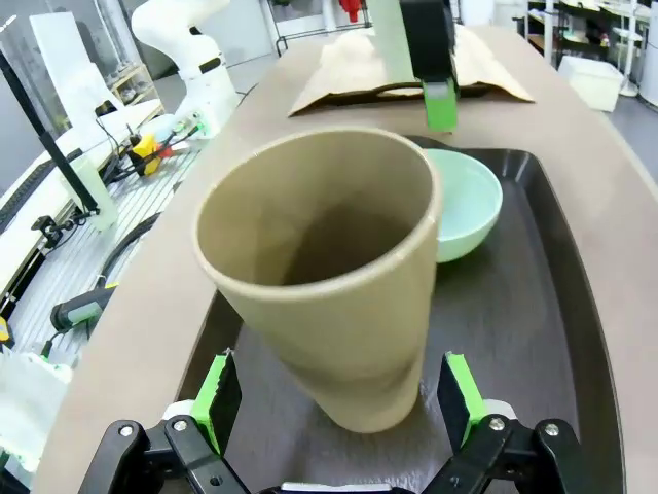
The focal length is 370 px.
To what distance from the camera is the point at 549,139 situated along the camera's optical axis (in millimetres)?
398

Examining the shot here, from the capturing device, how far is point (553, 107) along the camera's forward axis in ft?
1.483

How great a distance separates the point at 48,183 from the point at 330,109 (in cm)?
92.3

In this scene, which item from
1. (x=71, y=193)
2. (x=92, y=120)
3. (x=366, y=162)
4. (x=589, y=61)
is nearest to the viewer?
(x=366, y=162)

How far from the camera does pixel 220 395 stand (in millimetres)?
112

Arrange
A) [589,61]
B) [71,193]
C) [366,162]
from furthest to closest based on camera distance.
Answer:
[589,61]
[71,193]
[366,162]

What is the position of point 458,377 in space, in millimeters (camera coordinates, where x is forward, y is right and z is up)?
(116, 42, -40)

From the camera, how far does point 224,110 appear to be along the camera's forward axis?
0.853 m

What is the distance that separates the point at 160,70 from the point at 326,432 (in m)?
5.592

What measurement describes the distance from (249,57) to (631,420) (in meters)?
4.563

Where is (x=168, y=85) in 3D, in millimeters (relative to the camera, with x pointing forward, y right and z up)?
(3993, -2059, 2112)

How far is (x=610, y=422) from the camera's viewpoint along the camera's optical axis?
16.3cm

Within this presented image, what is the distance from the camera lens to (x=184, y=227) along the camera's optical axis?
40.8cm

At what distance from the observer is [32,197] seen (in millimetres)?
847

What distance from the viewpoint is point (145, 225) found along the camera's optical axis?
26.34 inches

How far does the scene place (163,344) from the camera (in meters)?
0.299

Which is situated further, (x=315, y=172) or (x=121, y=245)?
(x=121, y=245)

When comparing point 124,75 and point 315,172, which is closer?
point 315,172

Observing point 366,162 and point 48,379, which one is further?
point 48,379

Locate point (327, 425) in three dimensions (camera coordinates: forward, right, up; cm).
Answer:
(22.4, -0.4, -10.9)

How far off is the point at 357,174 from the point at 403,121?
384 mm

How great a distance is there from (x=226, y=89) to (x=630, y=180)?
86.3 cm

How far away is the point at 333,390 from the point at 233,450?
123 millimetres
